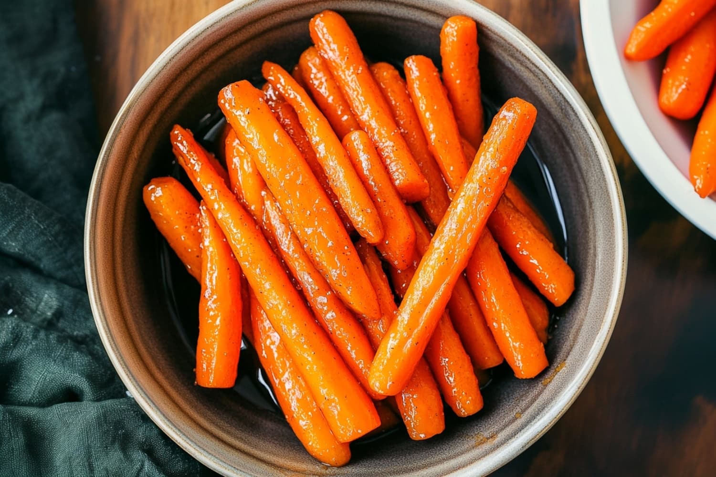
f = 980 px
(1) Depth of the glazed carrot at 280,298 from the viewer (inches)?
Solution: 11.7 in
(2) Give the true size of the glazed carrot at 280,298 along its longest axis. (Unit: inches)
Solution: 4.3 in
